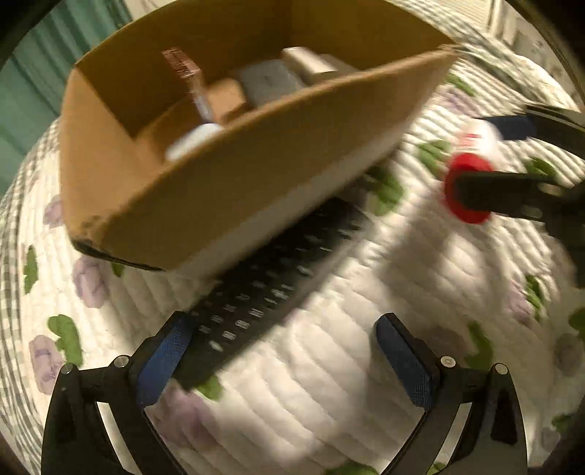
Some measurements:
Question: Who's closer to the camera, the point at x=101, y=163 or the point at x=273, y=90?
Answer: It's the point at x=101, y=163.

Question: Could you tell me how far apart the point at x=177, y=307 and the black remote control at x=271, y=292 really are?
Answer: Close to 2.2 inches.

Question: What's the camera's distance to the point at x=320, y=299?
Answer: The depth is 4.7 inches.

Question: Compare the depth of the point at x=385, y=373 and the point at x=177, y=307. Which is farther?
Answer: The point at x=177, y=307 is further.

Question: Give an estimate of the distance between the point at x=111, y=357 and the point at x=101, y=163.
Answer: It comes to 4.5 inches.

Question: How far back from the lens is the black remote control at x=271, y=292?
Answer: 4.5 inches, roughly.

